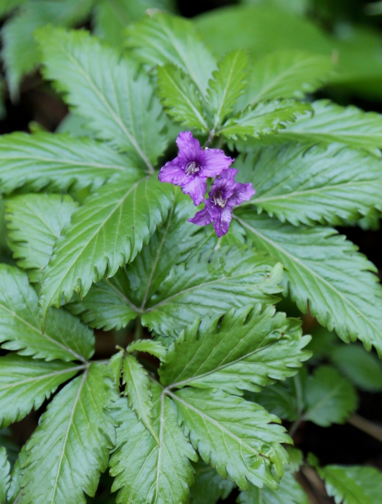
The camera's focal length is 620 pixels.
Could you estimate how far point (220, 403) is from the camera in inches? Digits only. 7.8
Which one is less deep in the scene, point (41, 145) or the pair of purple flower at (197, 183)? pair of purple flower at (197, 183)
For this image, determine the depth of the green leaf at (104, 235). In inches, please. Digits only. 8.0
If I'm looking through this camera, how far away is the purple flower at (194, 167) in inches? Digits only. 8.0
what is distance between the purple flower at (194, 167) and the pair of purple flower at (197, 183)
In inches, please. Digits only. 0.3
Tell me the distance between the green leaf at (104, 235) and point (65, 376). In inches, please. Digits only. 2.0
